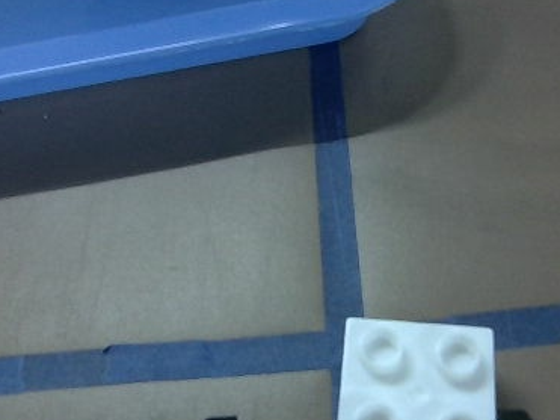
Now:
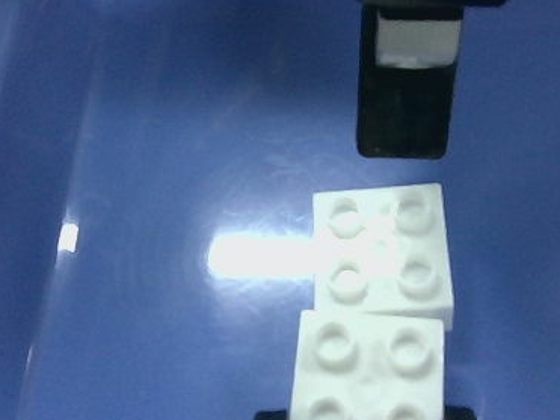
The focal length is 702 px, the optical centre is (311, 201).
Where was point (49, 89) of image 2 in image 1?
out of view
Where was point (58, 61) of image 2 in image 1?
out of view
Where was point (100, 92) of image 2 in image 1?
out of view
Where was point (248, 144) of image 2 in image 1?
out of view
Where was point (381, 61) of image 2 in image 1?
moved
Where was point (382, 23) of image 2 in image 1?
moved
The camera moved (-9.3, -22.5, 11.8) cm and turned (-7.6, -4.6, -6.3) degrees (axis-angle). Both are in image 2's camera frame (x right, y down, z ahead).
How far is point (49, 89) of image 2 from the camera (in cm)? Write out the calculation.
Match in image 1: out of view, so can't triangulate
Depth ~ 21.6 cm
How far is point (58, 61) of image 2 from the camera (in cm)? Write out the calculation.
Match in image 1: out of view, so can't triangulate
Depth ~ 22.2 cm
